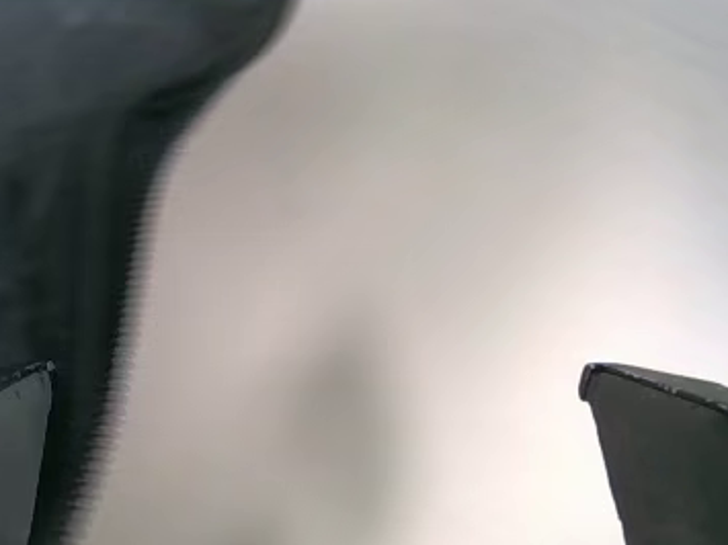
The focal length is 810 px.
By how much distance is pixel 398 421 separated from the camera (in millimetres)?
162

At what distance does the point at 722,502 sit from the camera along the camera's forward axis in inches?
3.09

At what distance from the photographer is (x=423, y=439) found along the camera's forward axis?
0.528 ft

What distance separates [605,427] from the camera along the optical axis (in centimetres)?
10.4

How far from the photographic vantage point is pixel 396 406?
0.164m

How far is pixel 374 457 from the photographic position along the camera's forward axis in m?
0.157

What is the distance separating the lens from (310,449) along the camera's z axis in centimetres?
15.4
